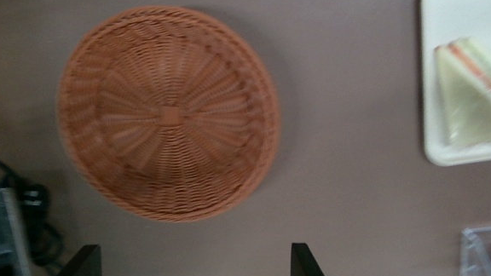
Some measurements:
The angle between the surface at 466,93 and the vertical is 90°.
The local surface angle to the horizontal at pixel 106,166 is 58°.
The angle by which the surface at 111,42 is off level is 59°.
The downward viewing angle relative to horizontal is 71°.
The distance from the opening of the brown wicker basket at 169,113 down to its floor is 4.4 centimetres.
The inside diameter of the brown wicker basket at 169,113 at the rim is 27.3 centimetres.
